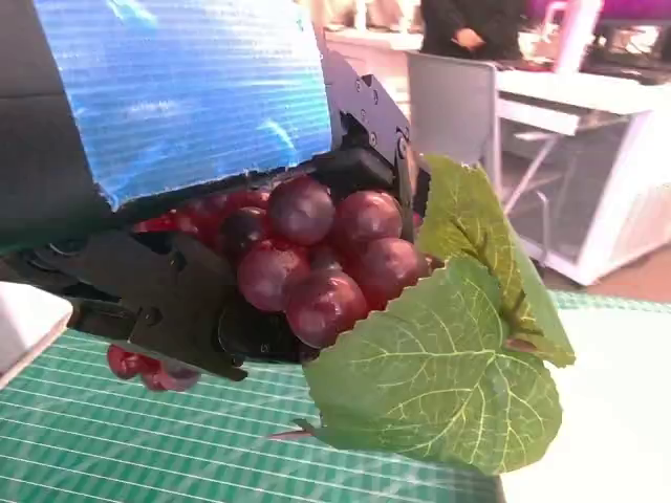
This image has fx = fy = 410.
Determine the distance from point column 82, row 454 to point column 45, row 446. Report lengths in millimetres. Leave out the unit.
24

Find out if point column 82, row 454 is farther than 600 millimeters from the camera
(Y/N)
N

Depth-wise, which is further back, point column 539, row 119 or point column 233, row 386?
point column 539, row 119

